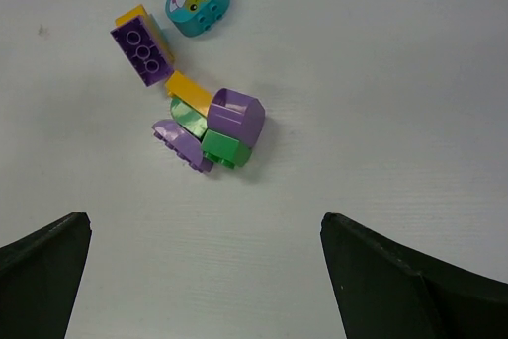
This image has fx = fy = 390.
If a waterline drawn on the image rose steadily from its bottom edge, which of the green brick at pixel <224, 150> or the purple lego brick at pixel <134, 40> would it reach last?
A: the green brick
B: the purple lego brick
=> B
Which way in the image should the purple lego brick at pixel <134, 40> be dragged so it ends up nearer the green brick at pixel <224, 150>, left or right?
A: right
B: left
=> A
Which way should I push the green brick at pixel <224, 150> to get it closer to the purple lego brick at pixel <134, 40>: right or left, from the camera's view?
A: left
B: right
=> A
